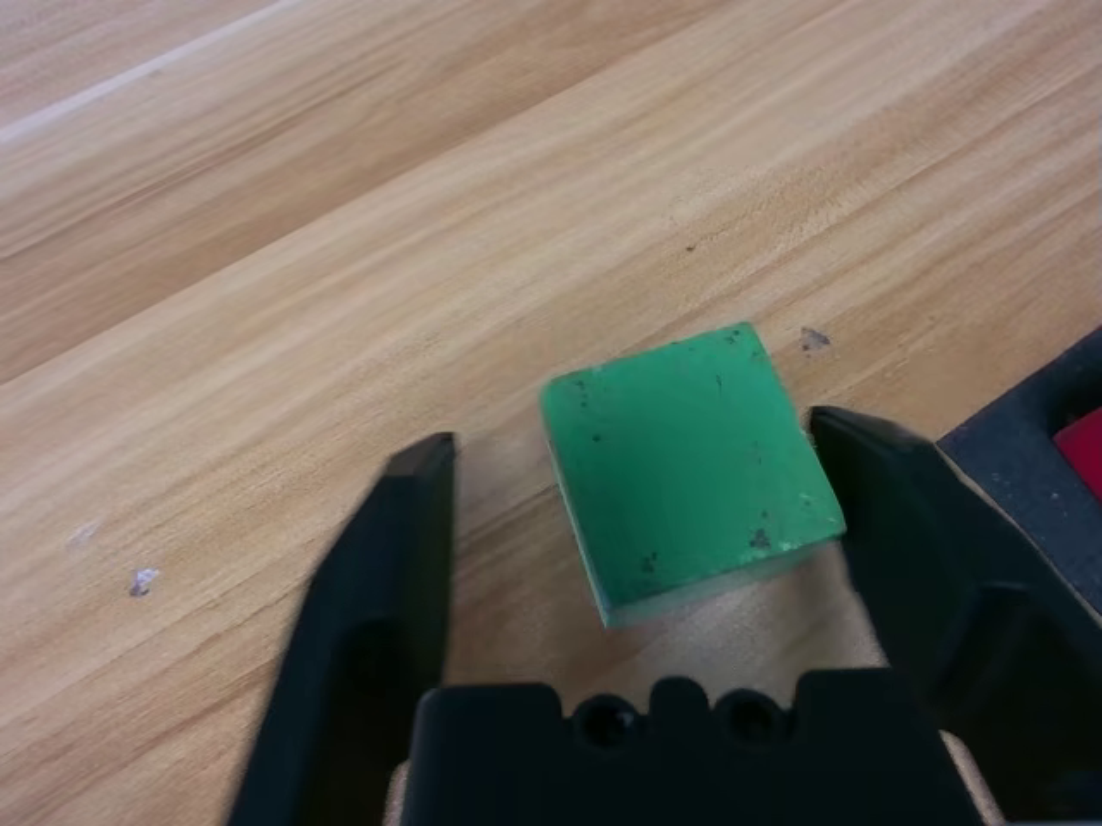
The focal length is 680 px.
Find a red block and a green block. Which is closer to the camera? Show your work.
Red block: pixel (1080, 439), depth ≈ 14.2 cm
Green block: pixel (694, 482), depth ≈ 11.0 cm
Depths: 11.0 < 14.2
Closer to the camera: green block
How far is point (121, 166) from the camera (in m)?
0.196
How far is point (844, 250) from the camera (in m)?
0.171
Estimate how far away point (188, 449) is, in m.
0.161
